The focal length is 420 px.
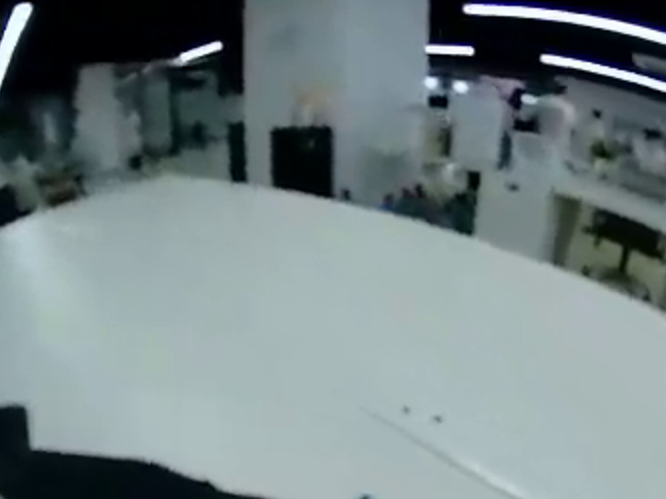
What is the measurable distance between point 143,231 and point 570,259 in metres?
2.793

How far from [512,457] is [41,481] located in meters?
0.457

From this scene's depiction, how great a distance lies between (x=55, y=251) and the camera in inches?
35.22

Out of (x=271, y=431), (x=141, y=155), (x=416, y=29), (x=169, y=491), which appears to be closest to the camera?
(x=169, y=491)

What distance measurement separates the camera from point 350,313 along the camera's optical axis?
1.968ft

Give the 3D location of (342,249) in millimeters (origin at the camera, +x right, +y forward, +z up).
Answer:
(18, 852, 0)

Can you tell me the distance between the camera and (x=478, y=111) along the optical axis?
2.151 m

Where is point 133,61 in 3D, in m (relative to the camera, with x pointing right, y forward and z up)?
(-2.459, 4.626, 2.576)

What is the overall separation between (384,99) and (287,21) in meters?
0.853

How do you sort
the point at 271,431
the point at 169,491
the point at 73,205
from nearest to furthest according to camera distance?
the point at 169,491 < the point at 271,431 < the point at 73,205

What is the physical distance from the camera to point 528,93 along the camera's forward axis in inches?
153.85

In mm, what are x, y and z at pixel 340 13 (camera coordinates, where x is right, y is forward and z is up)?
(47, 2355, 1509)

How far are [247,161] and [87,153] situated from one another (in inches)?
111.80

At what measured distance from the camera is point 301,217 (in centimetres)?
106.4

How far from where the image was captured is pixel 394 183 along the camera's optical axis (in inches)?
118.56

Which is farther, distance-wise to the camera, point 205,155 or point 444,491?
point 205,155

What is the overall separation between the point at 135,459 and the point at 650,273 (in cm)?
383.4

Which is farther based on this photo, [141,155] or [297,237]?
[141,155]

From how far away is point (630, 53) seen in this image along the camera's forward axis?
4326 millimetres

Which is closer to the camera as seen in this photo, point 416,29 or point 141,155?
point 416,29

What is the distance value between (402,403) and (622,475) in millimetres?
255

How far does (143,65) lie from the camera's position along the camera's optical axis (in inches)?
187.29

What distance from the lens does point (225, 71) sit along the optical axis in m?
3.063
